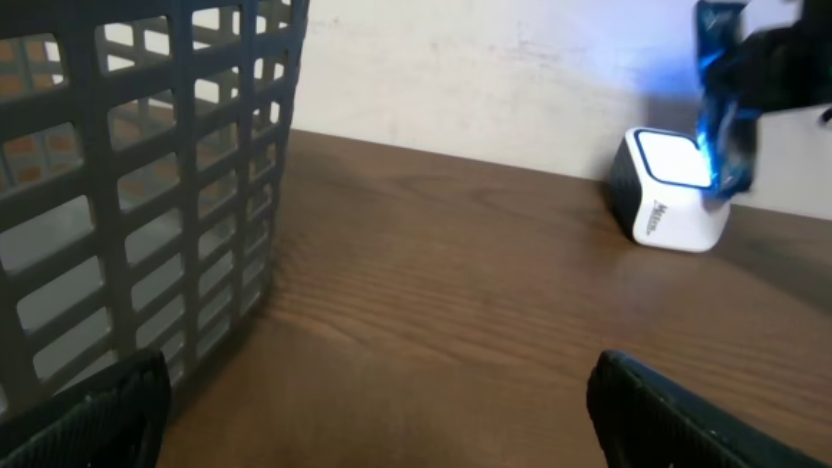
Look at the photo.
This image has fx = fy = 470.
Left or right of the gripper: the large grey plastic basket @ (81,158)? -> left
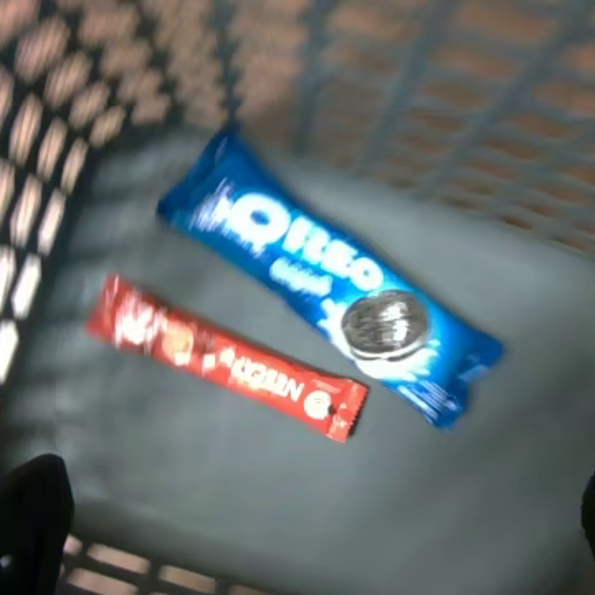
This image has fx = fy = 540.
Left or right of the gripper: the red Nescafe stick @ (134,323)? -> left
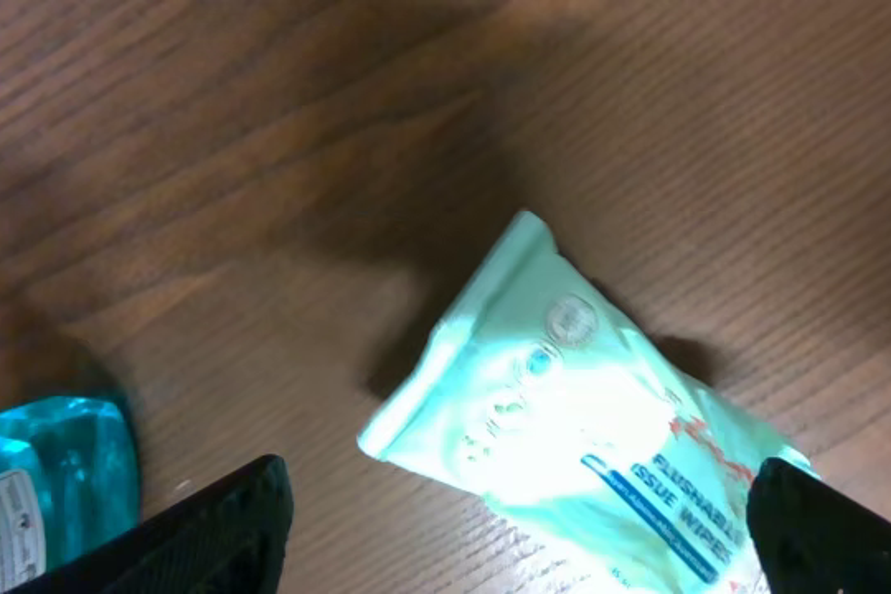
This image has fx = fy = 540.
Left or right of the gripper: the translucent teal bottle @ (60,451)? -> left
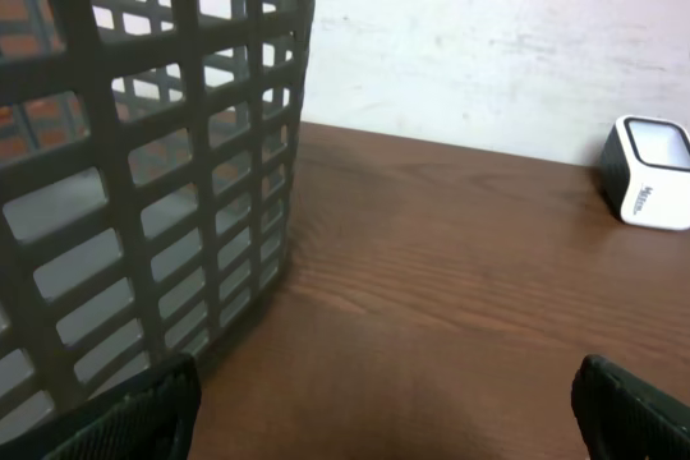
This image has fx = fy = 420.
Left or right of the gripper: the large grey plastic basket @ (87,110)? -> left
